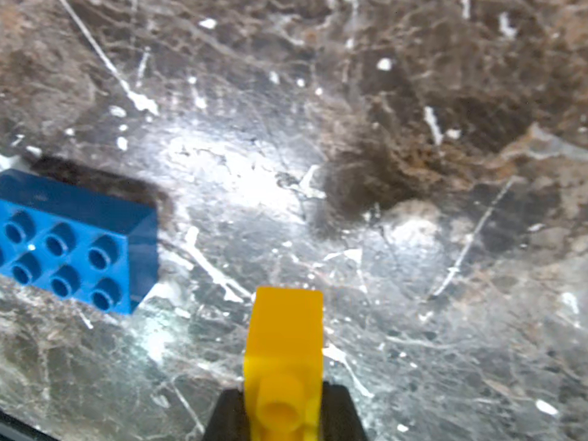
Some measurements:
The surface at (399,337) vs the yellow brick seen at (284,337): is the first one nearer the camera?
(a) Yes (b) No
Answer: (b)
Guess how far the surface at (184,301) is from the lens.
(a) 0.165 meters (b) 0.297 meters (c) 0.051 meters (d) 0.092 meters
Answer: (a)
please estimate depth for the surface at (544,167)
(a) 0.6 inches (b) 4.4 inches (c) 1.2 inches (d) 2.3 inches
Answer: (b)
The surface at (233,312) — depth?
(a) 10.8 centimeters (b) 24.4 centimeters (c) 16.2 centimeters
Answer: (c)
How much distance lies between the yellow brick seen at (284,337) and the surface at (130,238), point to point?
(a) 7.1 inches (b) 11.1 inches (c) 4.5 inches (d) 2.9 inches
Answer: (d)
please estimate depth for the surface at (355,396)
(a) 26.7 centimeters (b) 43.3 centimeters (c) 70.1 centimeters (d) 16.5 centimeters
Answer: (d)
